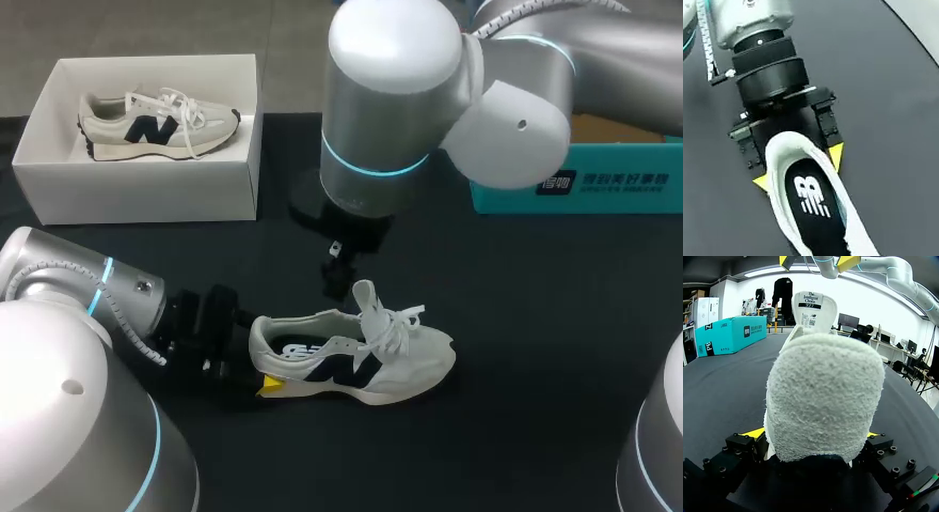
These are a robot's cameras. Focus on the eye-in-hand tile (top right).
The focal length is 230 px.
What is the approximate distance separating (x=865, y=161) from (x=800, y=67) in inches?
6.94

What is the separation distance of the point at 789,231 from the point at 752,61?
0.597 feet

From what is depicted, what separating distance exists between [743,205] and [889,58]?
347 mm

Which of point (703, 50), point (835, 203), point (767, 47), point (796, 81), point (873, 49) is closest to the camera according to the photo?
point (796, 81)

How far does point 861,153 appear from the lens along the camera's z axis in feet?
1.062

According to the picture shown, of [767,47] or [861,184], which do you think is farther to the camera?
[861,184]

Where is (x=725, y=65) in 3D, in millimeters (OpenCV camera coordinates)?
(-173, -129, 423)

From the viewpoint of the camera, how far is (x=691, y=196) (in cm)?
32.8

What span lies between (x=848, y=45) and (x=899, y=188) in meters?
0.275

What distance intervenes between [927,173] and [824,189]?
6.32 inches

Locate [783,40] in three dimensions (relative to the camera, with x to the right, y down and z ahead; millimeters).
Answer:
(-34, -96, 238)

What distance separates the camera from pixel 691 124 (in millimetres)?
380

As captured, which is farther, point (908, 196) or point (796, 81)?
point (908, 196)

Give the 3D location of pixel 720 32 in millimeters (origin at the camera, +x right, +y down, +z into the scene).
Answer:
(-110, -115, 235)

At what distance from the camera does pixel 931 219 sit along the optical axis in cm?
27.3

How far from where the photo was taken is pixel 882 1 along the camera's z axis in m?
0.464

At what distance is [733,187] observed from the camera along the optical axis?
0.325 metres

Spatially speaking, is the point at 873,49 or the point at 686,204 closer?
the point at 686,204

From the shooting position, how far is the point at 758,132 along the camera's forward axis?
1.148 feet

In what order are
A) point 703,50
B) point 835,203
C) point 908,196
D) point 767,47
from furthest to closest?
point 703,50 > point 908,196 > point 835,203 > point 767,47

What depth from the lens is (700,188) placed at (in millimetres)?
331

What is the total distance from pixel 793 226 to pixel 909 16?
43.8 cm

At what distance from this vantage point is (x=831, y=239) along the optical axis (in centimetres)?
24.9
